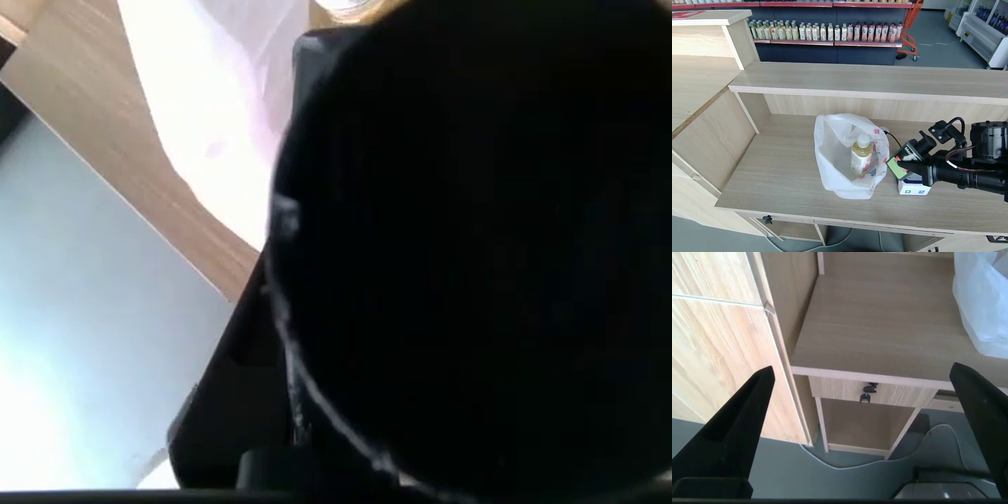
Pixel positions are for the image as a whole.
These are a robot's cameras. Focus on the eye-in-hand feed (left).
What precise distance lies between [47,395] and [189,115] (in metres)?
1.253

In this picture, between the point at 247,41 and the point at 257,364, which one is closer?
the point at 257,364

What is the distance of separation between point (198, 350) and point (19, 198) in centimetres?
85.9

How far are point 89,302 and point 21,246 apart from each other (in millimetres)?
352

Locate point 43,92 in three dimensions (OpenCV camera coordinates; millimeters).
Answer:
(-331, -181, 517)

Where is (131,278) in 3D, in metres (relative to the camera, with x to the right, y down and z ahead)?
(-0.549, 0.073, 1.229)

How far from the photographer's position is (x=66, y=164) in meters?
1.428

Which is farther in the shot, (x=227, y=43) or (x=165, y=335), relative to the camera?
(x=165, y=335)

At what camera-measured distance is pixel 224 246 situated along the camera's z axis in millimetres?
379

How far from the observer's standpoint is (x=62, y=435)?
1.164 metres

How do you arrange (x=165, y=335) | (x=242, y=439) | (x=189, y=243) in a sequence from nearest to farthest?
1. (x=242, y=439)
2. (x=189, y=243)
3. (x=165, y=335)

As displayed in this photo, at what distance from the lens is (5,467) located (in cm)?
118.9

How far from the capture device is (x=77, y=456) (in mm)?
1135

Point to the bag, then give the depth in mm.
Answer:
(212, 114), 280 mm

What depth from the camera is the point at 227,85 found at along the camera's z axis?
296mm

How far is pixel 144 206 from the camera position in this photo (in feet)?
1.377

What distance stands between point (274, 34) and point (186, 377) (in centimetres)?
95.7

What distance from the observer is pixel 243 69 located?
31.0 cm
